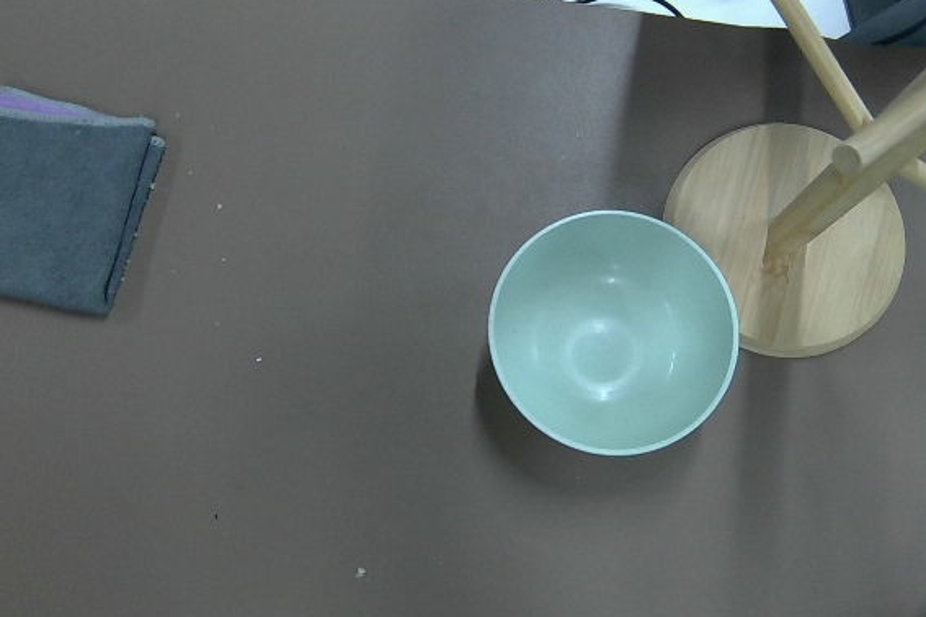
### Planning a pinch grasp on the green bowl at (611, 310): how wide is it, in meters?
0.134 m

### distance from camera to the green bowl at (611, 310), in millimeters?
452 mm

